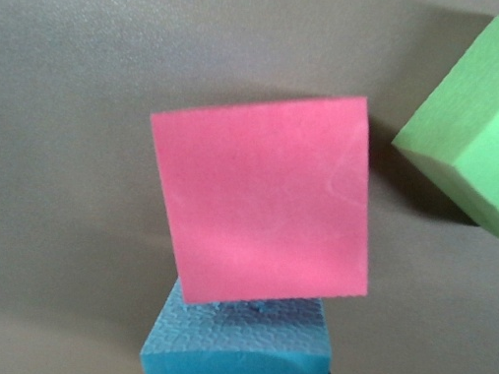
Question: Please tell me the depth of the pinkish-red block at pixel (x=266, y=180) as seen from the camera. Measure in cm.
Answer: 10.9 cm.

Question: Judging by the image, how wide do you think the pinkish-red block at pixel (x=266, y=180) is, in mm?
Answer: 59 mm.

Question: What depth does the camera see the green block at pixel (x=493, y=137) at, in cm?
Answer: 10.3 cm.

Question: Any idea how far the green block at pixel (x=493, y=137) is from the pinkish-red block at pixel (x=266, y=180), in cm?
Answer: 6.3 cm.

